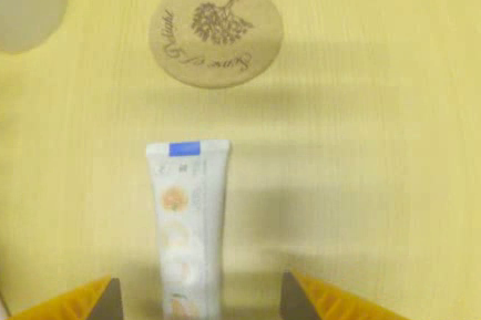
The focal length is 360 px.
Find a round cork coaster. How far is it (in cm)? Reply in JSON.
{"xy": [216, 22], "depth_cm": 24.9}
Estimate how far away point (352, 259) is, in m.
0.192
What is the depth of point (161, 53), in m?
0.248
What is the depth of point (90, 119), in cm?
24.5
